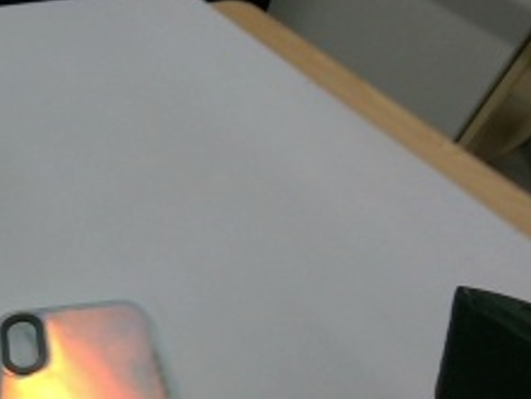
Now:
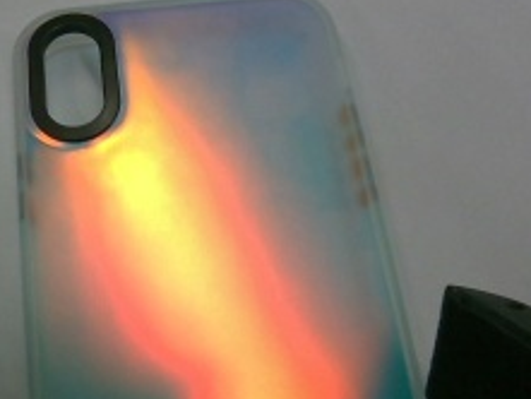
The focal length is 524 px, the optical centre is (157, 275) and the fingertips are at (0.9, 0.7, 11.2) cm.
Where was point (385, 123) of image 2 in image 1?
[174, 359]
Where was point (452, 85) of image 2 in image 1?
[206, 340]
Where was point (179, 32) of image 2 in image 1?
[74, 321]
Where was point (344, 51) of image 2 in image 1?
[152, 326]
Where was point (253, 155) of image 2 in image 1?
[111, 378]
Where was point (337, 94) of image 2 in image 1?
[149, 347]
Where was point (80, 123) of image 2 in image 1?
[26, 365]
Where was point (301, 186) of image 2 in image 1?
[135, 391]
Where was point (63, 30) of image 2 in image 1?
[18, 320]
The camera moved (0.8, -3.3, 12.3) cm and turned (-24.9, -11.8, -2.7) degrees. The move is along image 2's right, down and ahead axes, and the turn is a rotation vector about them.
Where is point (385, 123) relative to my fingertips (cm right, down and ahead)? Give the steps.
Match in image 1: (174, 359)
Lens distortion: small
With the camera's turn undone = (174, 359) rotated by (24.9, 11.8, 2.7) degrees = (289, 129)
Parallax in x = 289 − 385 = -96 px
Pixels from centre = 289 − 157 = 132 px
Depth = (focal length × move right − pixels from centre × move ahead) / parallax = (524 × 0.8 − 132 × 12.3) / (-96) = (419.2 − 1623.6) / (-96) = -1204.4 / (-96) = 12.5 cm
Right of the camera = (x − centre x) × depth / focal length = (385 − 157) × 12.5 / 524 = 5.4 cm
Down from the camera = (y − centre y) × depth / focal length = (123 − 275) × 12.5 / 524 = -3.6 cm
Offset = (right, down, depth) − fingertips = (5.4, -3.6, 12.5) − (0.9, 0.7, 11.2) = (4.5, -4.3, 1.3) cm
Would the fingertips close on that exact spot? no
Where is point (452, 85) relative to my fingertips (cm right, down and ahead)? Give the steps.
Match in image 1: (206, 340)
Lens distortion: small
With the camera's turn undone = (206, 340) rotated by (24.9, 11.8, 2.7) degrees = (327, 109)
Parallax in x = 327 − 452 = -125 px
Pixels from centre = 327 − 157 = 170 px
Depth = (focal length × move right − pixels from centre × move ahead) / parallax = (524 × 0.8 − 170 × 12.3) / (-125) = (419.2 − 2091) / (-125) = -1671.8 / (-125) = 13.4 cm
Right of the camera = (x − centre x) × depth / focal length = (452 − 157) × 13.4 / 524 = 7.5 cm
Down from the camera = (y − centre y) × depth / focal length = (85 − 275) × 13.4 / 524 = -4.9 cm
Offset = (right, down, depth) − fingertips = (7.5, -4.9, 13.4) − (0.9, 0.7, 11.2) = (6.6, -5.6, 2.2) cm
Would the fingertips close on that exact spot? no
